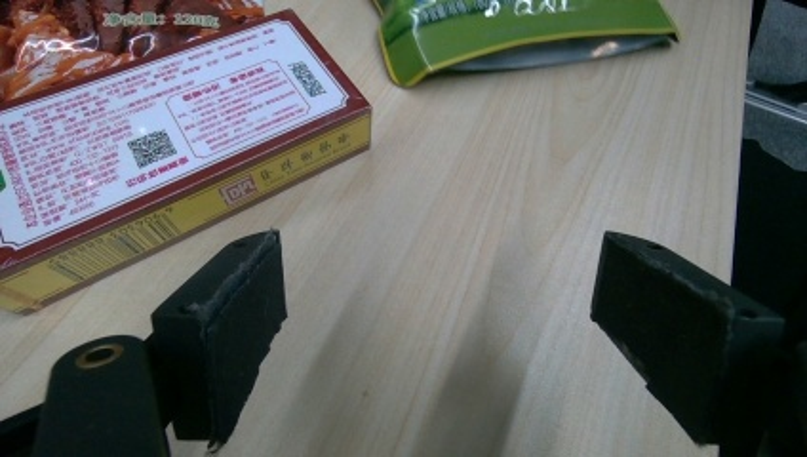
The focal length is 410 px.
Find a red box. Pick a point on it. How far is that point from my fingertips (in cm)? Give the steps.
Where the fingertips would meet: pixel (438, 256), depth ≈ 11.4 cm
Red box: pixel (143, 162), depth ≈ 12.1 cm
Ahead = object depth - fingertip depth = 12.1 - 11.4 = 0.7 cm
Right of the fingertips ≈ -8.6 cm
Down from the fingertips ≈ -2.7 cm
Straight-line distance = √(ahead² + right² + down²) = √(0.7² + (-8.6)² + (-2.7)²) = 9.0 cm
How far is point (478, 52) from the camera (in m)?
0.164
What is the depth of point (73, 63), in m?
0.159
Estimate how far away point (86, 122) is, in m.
0.126
